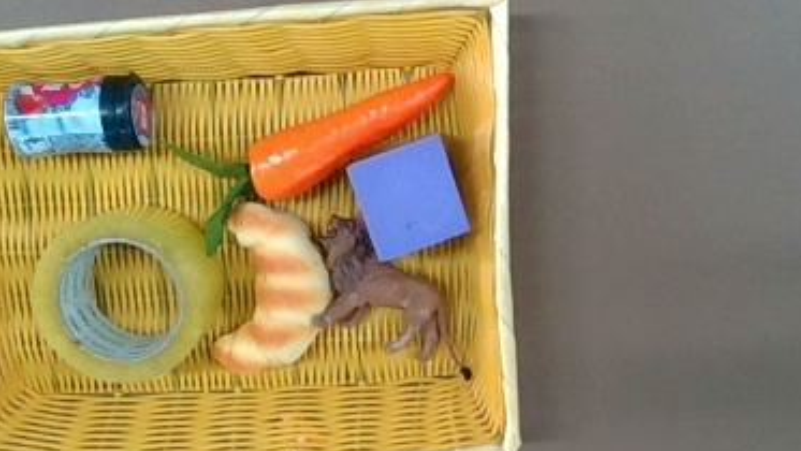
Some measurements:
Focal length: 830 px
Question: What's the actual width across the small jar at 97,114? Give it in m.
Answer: 0.042

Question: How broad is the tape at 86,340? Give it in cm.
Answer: 11.9

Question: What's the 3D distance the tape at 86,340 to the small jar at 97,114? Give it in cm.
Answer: 14.8

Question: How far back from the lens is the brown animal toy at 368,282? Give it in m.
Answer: 0.542

